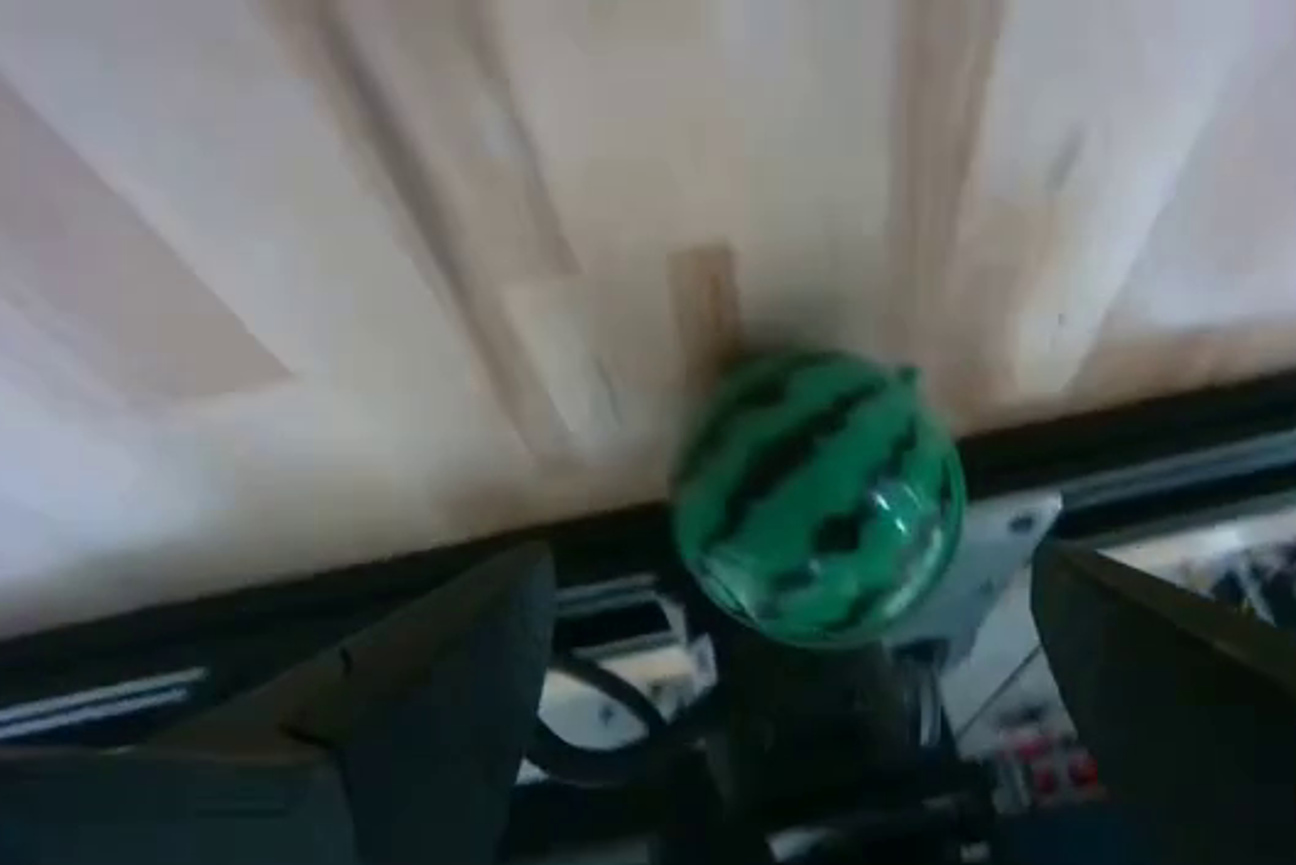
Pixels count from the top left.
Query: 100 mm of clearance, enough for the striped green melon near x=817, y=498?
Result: yep
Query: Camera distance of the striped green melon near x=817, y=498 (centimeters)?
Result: I'd estimate 14.4 cm.
